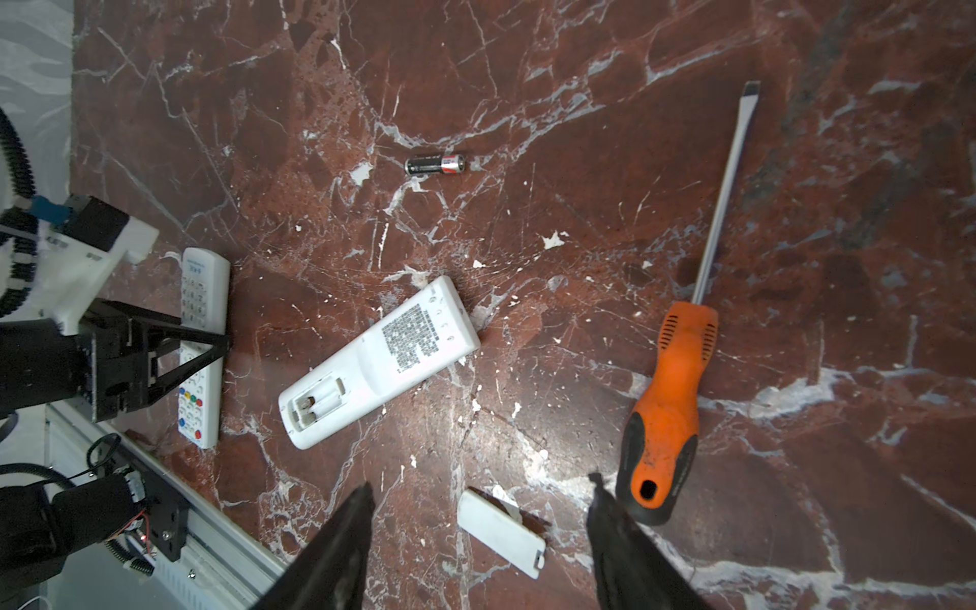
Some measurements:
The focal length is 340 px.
Q: A tray lid slides in from the camera's right side. Which is hidden first: the veined red marble or the white remote?
A: the veined red marble
Q: Which direction, right or left, must x grow across the image so that the white remote gets a larger x than the veined red marble?
A: left
